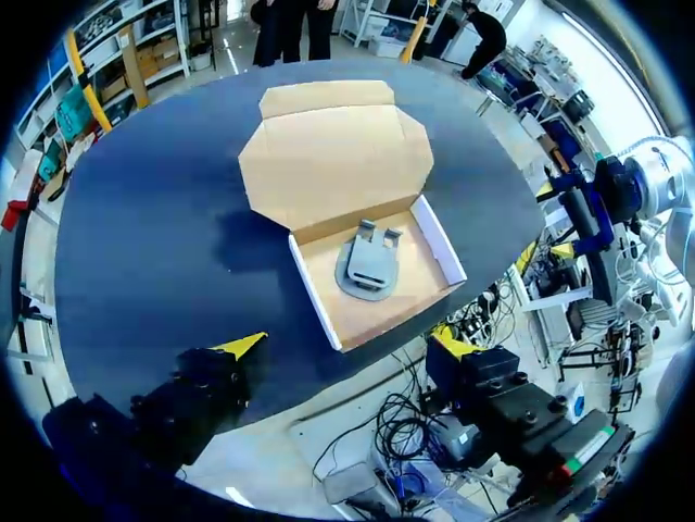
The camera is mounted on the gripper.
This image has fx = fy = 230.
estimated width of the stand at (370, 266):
7.7 cm
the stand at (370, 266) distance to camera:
28.1 cm
